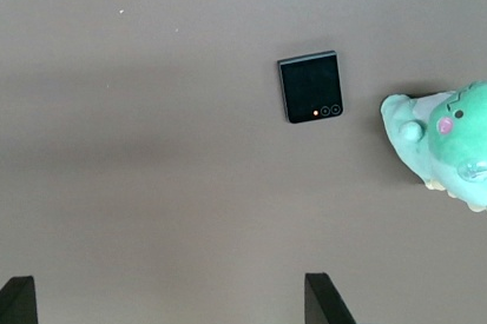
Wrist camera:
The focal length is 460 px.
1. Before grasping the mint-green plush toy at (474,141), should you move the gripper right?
yes
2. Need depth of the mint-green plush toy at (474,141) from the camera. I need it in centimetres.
42.2 cm
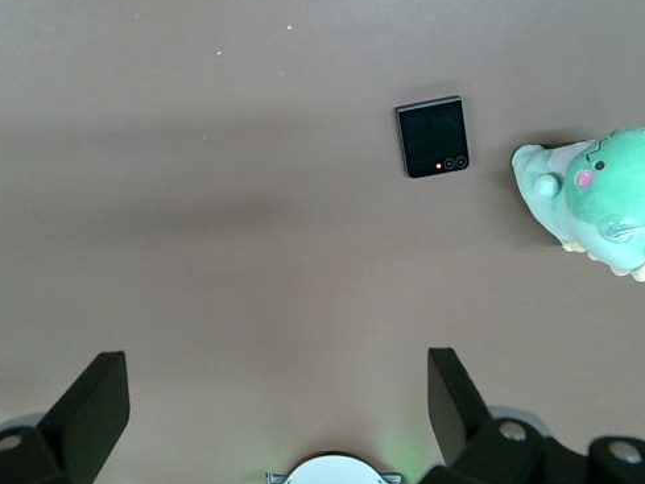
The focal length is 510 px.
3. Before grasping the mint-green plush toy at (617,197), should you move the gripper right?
yes
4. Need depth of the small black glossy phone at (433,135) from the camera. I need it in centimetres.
57.5 cm
